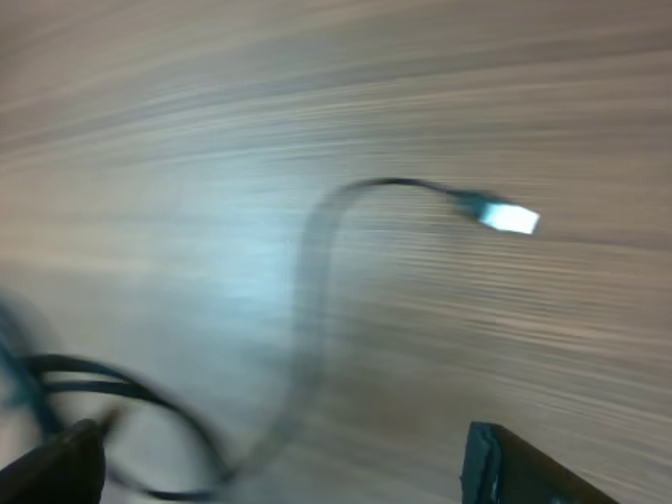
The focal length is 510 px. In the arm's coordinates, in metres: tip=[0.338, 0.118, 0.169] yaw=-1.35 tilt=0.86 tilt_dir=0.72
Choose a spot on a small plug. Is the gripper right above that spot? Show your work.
Small plug: pixel (506, 217)
Where the gripper would land: (475, 430)
Offset right in the picture ≈ 0.026 m
Offset up in the picture ≈ 0.107 m
Picture right, in the arm's axes = (cos(yaw), sin(yaw)) = (cos(-1.35), sin(-1.35)) = (0.219, -0.976)
Picture up, in the arm's axes = (-sin(yaw), cos(yaw)) = (0.976, 0.219)
Move = offset right × picture right + offset up × picture up = 0.026 × (0.219, -0.976) + 0.107 × (0.976, 0.219) = (0.110, -0.002) m
Target = tip + move = (0.338, 0.118) + (0.110, -0.002) = (0.448, 0.116) m
Distance to move = √(0.110² + (-0.002)²) = 0.110 m
Lined up (within 0.02 m)? 0.110 ≥ 0.02, so no
